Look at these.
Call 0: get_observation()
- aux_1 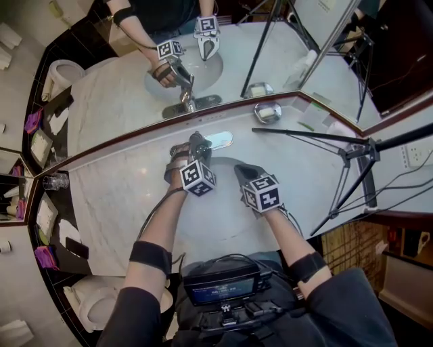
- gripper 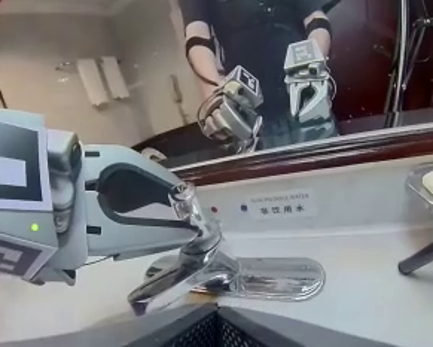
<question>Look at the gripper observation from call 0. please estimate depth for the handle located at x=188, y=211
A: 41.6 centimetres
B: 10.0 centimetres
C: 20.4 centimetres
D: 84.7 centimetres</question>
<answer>C</answer>
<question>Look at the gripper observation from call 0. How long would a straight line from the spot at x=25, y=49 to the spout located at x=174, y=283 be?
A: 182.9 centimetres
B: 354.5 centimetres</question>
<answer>A</answer>
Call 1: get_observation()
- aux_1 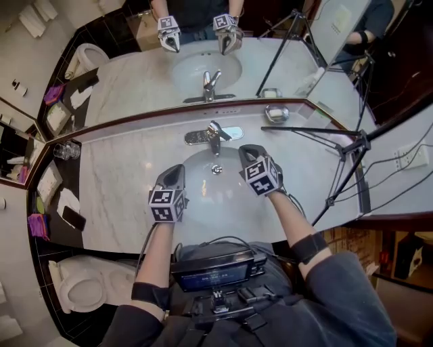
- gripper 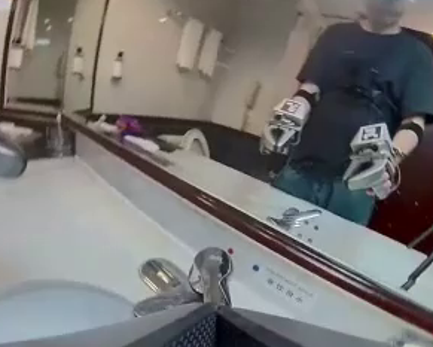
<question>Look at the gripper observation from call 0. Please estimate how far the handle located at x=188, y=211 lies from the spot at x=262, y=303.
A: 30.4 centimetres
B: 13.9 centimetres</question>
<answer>B</answer>
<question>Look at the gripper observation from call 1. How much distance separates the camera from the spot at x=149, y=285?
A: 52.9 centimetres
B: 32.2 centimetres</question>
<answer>B</answer>
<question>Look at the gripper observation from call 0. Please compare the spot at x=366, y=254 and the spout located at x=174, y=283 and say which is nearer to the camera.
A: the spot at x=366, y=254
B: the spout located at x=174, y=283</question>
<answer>B</answer>
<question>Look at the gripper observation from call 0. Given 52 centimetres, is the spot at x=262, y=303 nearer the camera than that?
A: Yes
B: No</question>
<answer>A</answer>
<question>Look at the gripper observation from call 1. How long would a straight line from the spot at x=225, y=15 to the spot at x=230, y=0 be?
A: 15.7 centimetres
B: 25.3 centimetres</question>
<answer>A</answer>
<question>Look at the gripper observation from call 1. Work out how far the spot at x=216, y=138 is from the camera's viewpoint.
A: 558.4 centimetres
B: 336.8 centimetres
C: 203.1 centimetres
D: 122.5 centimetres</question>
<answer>C</answer>
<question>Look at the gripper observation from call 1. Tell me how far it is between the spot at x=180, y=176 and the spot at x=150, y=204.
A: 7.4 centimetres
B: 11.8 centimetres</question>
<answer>B</answer>
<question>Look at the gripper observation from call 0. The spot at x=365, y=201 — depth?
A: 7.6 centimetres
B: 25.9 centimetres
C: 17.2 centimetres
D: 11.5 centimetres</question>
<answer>B</answer>
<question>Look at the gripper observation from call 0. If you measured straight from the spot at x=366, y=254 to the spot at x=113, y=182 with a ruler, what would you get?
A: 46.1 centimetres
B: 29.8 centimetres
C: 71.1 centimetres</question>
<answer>B</answer>
